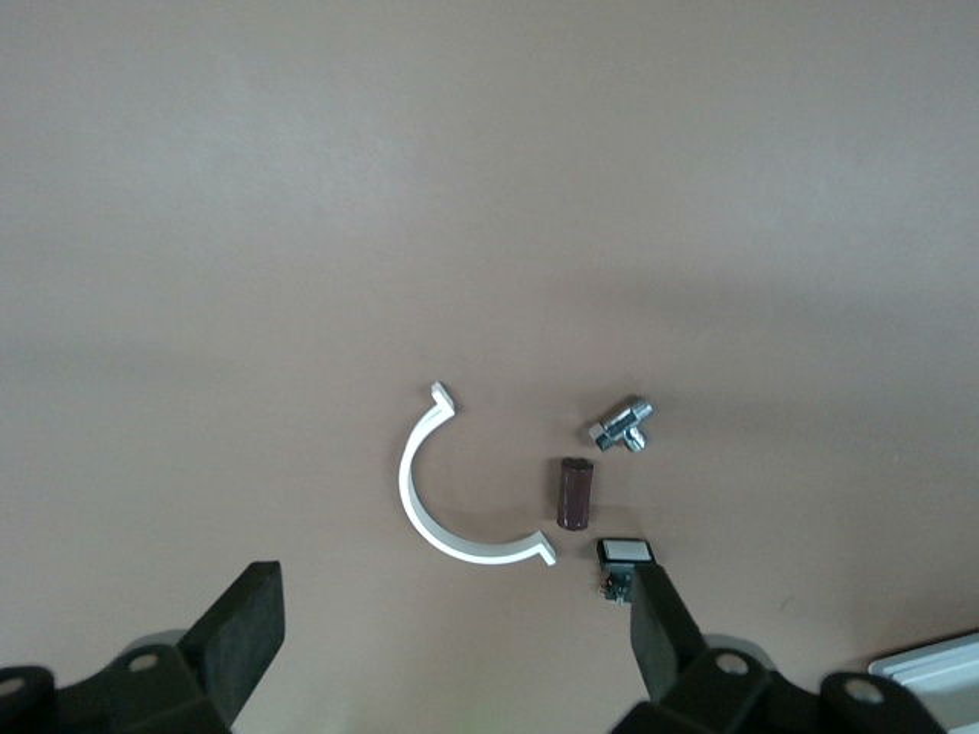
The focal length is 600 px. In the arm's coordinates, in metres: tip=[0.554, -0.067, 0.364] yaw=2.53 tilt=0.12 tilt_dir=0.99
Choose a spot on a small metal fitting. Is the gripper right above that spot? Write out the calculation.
Small metal fitting: at (623, 425)
Spot straight below the gripper: (480, 357)
Error right in the image ≈ 0.124 m
Error up in the image ≈ -0.061 m
Image right, in the arm's axes = (cos(yaw), sin(yaw)) = (cos(2.53), sin(2.53)) = (-0.819, 0.574)
Image up, in the arm's axes = (-sin(yaw), cos(yaw)) = (-0.574, -0.819)
Move = error right × image right + error up × image up = 0.124 × (-0.819, 0.574) + (-0.061) × (-0.574, -0.819) = (-0.067, 0.121) m
New position = tip + move = (0.554, -0.067) + (-0.067, 0.121) = (0.487, 0.054) m
Distance to move = √((-0.067)² + 0.121²) = 0.138 m
Lined up (within 0.02 m)? 0.138 ≥ 0.02, so no
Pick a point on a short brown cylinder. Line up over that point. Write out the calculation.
Short brown cylinder: at (574, 491)
Spot straight below the gripper: (480, 357)
Error right in the image ≈ 0.082 m
Error up in the image ≈ -0.120 m
Image right, in the arm's axes = (cos(yaw), sin(yaw)) = (cos(2.53), sin(2.53)) = (-0.819, 0.574)
Image up, in the arm's axes = (-sin(yaw), cos(yaw)) = (-0.574, -0.819)
Move = error right × image right + error up × image up = 0.082 × (-0.819, 0.574) + (-0.120) × (-0.574, -0.819) = (0.002, 0.145) m
New position = tip + move = (0.554, -0.067) + (0.002, 0.145) = (0.556, 0.078) m
Distance to move = √(0.002² + 0.145²) = 0.145 m
Lined up before moving (within 0.02 m)? 0.145 ≥ 0.02, so no
